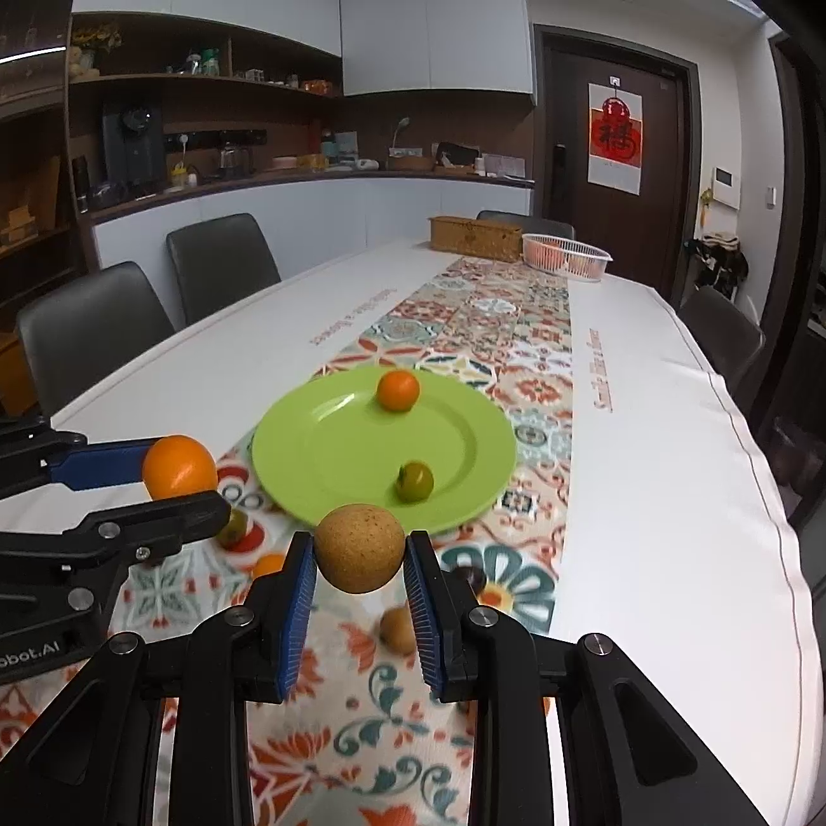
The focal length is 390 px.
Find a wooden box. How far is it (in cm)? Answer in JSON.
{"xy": [469, 236], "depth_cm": 97.1}
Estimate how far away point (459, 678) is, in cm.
6.3
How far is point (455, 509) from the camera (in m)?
0.263
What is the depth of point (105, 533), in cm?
9.0
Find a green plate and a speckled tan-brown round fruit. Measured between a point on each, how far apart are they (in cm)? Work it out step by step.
Green plate: at (328, 448), depth ≈ 34.0 cm
Speckled tan-brown round fruit: at (359, 540), depth ≈ 11.1 cm
Offset across the image ≈ 3.4 cm
Depth offset = 34.0 − 11.1 = 22.9 cm
Straight-line distance = √(offset across the image² + depth offset²) = √(3.4² + 22.9²) = 23.2 cm
